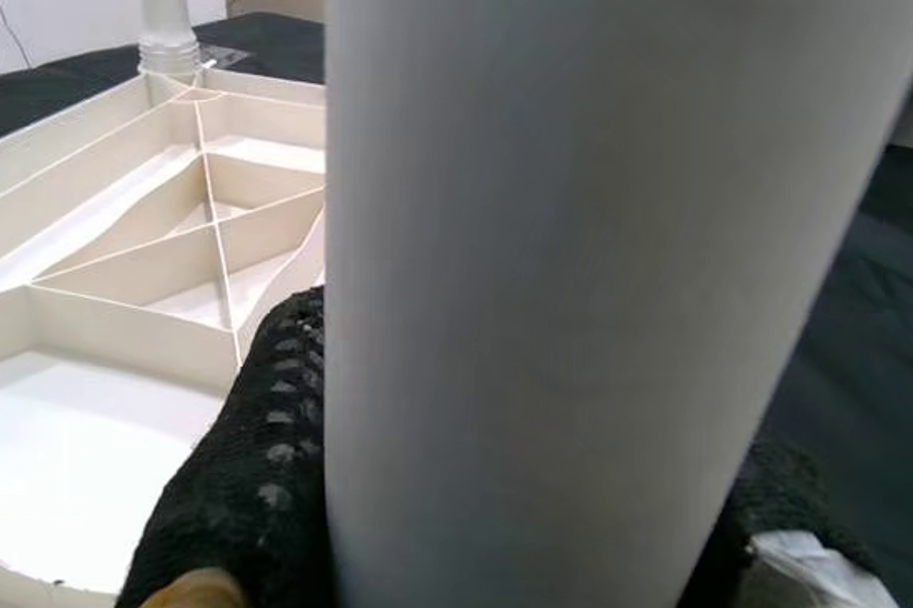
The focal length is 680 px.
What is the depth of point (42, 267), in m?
0.296
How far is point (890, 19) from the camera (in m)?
0.043
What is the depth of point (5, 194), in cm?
30.2
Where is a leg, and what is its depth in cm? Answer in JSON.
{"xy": [570, 269], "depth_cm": 5.1}
